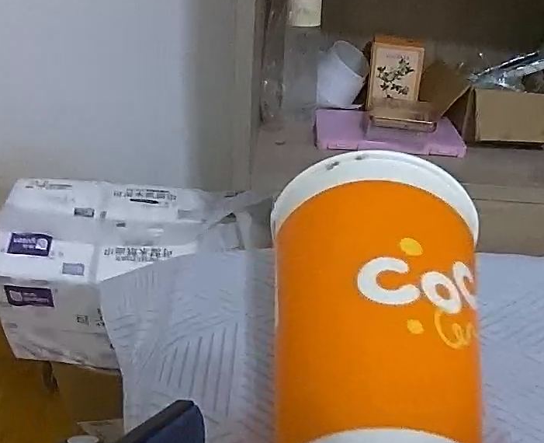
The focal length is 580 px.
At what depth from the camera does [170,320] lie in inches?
10.73

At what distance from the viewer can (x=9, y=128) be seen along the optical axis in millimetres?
965

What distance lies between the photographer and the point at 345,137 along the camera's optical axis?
2.229 feet

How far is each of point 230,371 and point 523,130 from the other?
0.579 metres

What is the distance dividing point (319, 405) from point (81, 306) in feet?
2.131

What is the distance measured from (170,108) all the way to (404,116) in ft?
1.384

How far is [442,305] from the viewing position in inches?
7.03

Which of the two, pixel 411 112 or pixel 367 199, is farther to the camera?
pixel 411 112

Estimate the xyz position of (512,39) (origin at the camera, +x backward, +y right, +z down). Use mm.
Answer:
(-789, 350, -282)

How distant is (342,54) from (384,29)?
9.9cm

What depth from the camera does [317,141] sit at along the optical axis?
0.676 metres

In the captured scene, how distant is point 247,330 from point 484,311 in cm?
12.0

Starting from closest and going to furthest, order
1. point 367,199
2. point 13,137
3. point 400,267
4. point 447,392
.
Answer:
point 447,392, point 400,267, point 367,199, point 13,137

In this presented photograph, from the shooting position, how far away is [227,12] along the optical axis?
0.861 m

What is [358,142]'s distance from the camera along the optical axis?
2.199ft

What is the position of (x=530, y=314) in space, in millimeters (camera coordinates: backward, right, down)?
(-275, 133, 47)

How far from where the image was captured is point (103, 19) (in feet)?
2.852

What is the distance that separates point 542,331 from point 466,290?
10.2 centimetres

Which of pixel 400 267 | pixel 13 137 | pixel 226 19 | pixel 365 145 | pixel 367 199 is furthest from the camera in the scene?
pixel 13 137

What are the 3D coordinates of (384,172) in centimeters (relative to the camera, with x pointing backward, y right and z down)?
(-22.5, 4.4, -2.0)

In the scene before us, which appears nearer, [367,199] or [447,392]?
[447,392]

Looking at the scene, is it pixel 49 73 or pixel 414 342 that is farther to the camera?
pixel 49 73

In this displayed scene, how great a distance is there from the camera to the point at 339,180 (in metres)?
0.226
